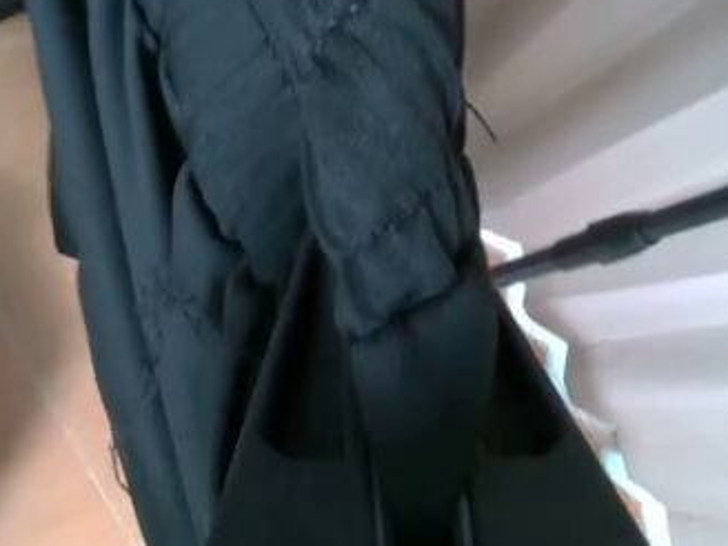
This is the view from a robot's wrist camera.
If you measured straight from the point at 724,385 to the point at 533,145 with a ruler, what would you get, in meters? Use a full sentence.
The Euclidean distance from the point at 724,385 to the point at 533,145 measures 0.491 m.
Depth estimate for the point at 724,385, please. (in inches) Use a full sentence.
Looking through the camera, the point at 724,385 is about 45.6 in away.
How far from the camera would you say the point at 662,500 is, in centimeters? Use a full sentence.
The point at 662,500 sits 149.4 cm from the camera.
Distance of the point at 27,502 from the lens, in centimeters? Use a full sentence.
The camera sees the point at 27,502 at a depth of 109.8 cm.
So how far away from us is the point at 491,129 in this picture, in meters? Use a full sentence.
Seen from the camera, the point at 491,129 lies at a depth of 1.322 m.
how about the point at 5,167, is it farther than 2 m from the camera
Nope
